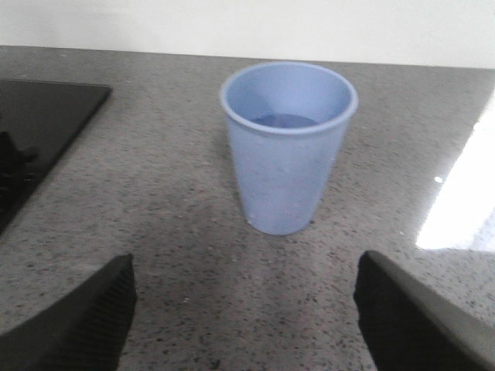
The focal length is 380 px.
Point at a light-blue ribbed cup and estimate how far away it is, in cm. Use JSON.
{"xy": [289, 110], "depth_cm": 27.8}
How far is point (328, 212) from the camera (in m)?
0.301
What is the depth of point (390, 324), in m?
0.094
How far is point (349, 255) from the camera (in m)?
0.272
